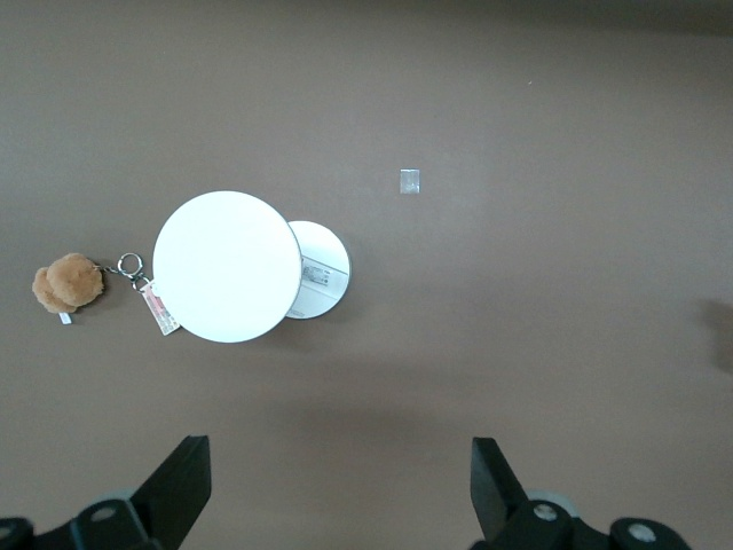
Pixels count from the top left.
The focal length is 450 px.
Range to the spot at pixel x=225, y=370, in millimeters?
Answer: The depth is 570mm.
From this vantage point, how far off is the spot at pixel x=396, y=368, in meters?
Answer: It's about 0.566m away.
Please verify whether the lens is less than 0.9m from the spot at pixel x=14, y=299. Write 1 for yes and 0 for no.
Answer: 1
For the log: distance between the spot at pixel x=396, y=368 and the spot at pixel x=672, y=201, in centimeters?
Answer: Somewhere around 40.6cm.
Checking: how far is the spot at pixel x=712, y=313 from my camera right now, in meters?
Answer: 0.558m from the camera.
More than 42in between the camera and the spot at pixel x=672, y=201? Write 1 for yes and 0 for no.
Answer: 0
